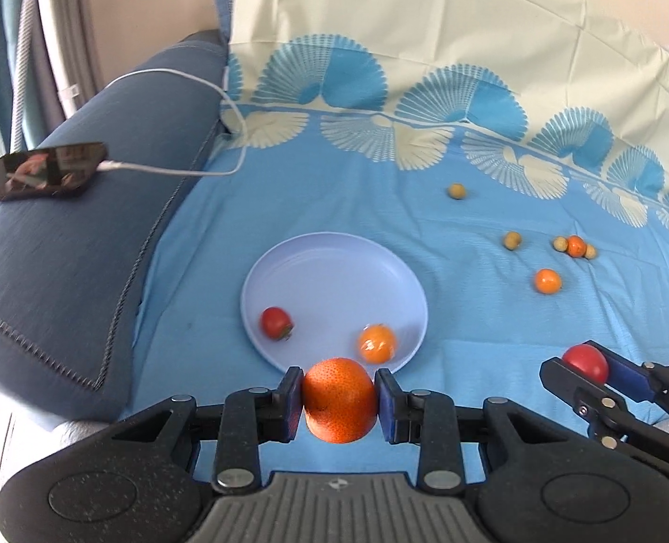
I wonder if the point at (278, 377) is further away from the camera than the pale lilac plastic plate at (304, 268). No.
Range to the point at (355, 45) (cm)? About 56.4 cm.
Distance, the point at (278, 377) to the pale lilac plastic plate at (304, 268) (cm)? About 13.5 cm.
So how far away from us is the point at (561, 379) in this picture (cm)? About 14.9 cm.
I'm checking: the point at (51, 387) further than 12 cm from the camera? Yes.
